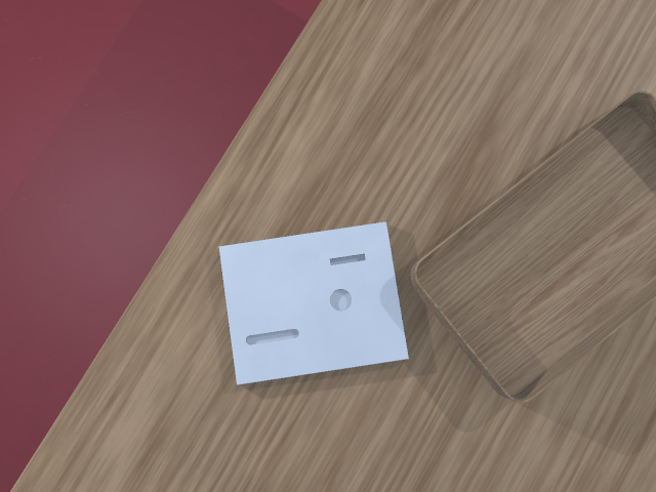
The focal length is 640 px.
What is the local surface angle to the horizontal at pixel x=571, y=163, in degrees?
0°
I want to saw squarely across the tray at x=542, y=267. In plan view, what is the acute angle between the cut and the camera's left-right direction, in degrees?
53°
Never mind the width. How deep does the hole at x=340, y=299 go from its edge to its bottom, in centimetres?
0.4 centimeters
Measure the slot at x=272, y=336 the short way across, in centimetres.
1.0 centimeters
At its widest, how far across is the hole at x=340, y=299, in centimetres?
2.3 centimeters
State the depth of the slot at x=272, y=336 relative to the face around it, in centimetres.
0.5 centimeters
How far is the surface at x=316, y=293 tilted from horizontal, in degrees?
0°
